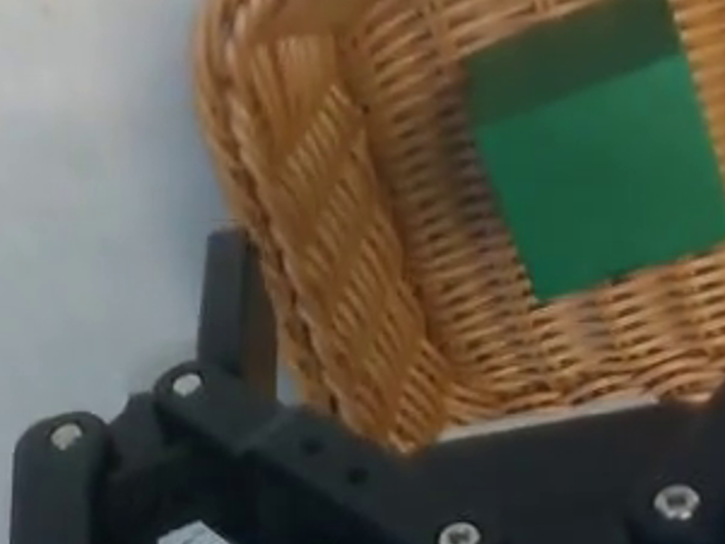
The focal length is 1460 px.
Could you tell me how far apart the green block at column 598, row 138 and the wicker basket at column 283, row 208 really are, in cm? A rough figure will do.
Around 8 centimeters

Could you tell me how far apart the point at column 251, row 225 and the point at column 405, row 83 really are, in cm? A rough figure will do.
Around 6 centimeters

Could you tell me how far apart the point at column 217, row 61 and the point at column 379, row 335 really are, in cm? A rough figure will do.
Around 10 centimeters

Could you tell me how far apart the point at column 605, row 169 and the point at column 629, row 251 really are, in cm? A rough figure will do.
Around 2 centimeters

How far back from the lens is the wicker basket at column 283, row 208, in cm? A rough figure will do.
Around 35 centimeters

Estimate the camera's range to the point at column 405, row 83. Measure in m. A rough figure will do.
Around 0.39 meters

